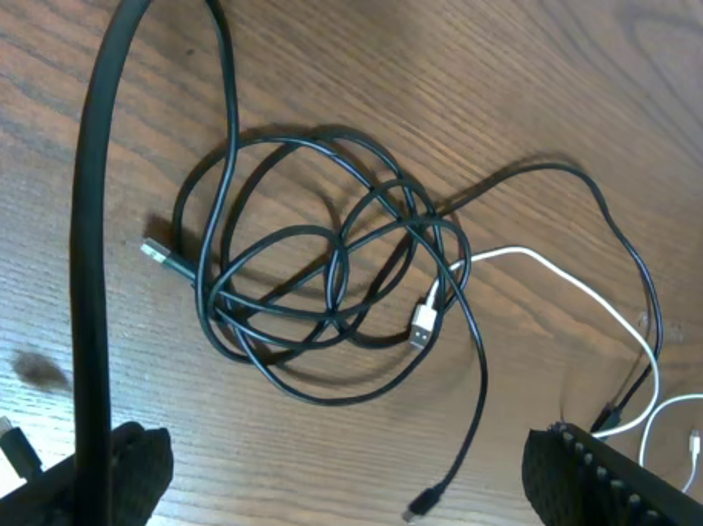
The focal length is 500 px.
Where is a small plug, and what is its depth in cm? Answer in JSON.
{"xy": [424, 319], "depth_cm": 33.2}
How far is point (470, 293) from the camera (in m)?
0.351
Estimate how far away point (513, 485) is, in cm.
41.3
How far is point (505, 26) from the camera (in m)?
0.321
